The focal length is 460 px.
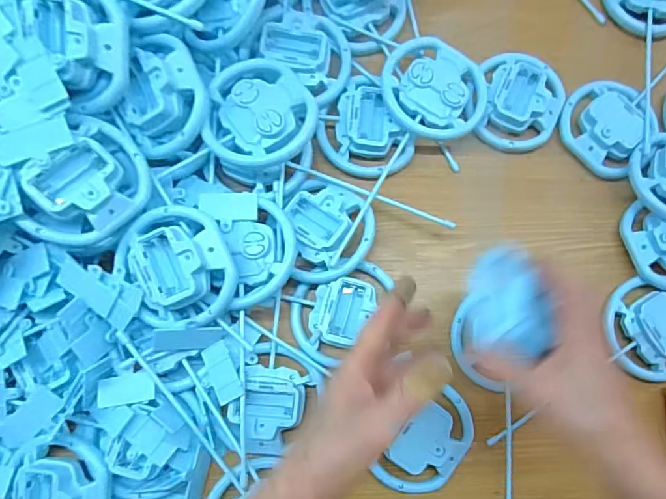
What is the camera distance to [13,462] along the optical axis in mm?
436

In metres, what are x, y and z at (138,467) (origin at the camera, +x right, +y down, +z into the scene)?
(-0.165, 0.192, 0.413)

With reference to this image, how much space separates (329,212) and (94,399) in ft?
0.872

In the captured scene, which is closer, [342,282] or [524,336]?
[524,336]

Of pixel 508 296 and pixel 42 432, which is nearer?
pixel 508 296

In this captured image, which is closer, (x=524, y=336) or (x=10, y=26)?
(x=524, y=336)

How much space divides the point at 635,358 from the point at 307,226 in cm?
35.1

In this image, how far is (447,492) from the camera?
0.409 metres

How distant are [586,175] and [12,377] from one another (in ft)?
1.893

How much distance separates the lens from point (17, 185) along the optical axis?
0.405m

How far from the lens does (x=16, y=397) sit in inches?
17.48

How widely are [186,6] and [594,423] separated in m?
0.467

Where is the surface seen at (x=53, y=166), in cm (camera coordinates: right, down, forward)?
(-21.0, -6.0, 40.8)

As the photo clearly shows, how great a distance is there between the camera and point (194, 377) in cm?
42.6

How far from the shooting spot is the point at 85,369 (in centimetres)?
42.7

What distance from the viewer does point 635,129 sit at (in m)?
0.449

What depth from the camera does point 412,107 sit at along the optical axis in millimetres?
467

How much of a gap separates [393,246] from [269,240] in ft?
0.406

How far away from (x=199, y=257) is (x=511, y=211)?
0.303m

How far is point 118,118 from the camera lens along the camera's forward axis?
449mm

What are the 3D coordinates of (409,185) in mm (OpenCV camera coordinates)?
(83, -64, 483)

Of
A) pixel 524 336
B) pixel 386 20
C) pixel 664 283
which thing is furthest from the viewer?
pixel 386 20

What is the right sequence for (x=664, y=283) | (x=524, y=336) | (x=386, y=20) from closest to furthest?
(x=524, y=336), (x=664, y=283), (x=386, y=20)
